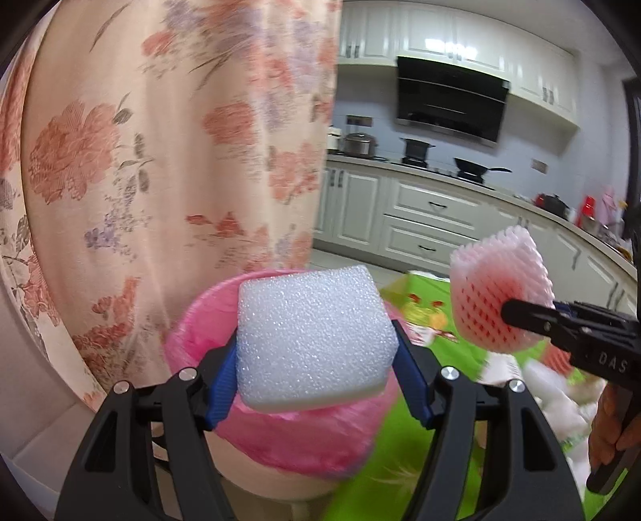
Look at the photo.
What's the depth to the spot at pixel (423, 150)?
63.9 inches
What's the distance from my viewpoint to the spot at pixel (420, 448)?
7.5 inches
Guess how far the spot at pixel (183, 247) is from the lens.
12.8 inches
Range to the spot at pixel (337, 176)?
69.5 inches
